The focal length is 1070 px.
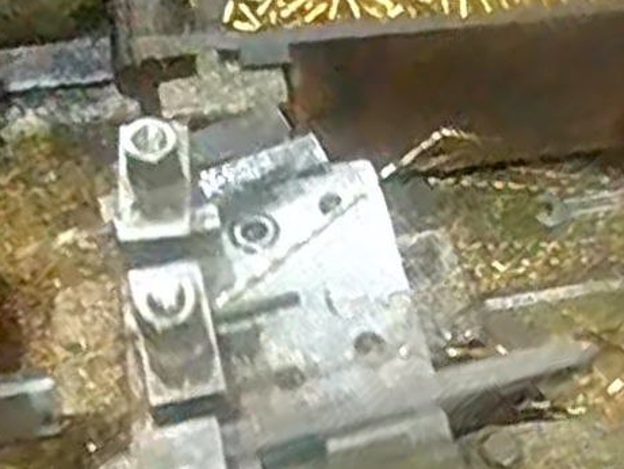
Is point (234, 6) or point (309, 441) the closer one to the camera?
point (309, 441)

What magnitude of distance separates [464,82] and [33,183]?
0.988 ft

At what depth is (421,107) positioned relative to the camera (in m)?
0.623

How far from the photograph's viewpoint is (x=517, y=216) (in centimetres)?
70.8

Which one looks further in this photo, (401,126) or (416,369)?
(401,126)

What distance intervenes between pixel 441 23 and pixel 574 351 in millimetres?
267

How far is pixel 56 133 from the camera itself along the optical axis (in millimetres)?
758

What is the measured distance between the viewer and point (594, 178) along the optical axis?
0.719 m

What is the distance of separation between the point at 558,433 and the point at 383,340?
0.088 metres

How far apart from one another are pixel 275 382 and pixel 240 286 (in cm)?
4.5

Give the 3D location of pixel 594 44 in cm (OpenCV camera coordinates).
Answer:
(16.5, -11.1, 60.7)

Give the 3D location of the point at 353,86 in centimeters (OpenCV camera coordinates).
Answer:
(2.4, -8.5, 61.2)

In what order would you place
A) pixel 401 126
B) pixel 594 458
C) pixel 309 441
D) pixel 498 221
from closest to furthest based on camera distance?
pixel 309 441, pixel 594 458, pixel 401 126, pixel 498 221

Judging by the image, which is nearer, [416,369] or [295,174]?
[416,369]

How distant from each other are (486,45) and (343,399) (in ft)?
0.919

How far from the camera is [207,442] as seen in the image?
0.343 metres

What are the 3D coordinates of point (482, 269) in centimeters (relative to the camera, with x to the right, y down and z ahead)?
(11.0, 2.2, 68.2)

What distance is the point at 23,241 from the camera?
697mm

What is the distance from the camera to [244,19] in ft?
2.475

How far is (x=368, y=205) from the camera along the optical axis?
17.55 inches

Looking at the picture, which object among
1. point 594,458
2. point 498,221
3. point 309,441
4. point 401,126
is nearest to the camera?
point 309,441

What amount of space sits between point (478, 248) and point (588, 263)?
0.072 meters

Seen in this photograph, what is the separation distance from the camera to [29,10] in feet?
1.931
